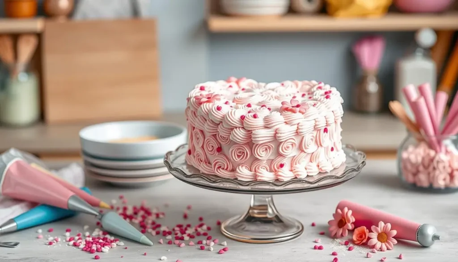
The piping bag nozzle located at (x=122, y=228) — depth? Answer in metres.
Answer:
1.329 metres
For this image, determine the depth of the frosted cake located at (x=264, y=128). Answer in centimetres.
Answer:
129.5 centimetres
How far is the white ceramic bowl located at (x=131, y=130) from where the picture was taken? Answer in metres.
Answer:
1.681 metres
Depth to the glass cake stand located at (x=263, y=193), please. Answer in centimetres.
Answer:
126.9 centimetres
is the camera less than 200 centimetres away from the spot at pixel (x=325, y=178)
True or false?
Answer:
true
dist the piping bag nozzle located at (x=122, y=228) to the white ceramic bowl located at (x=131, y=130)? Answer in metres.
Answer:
0.378 metres
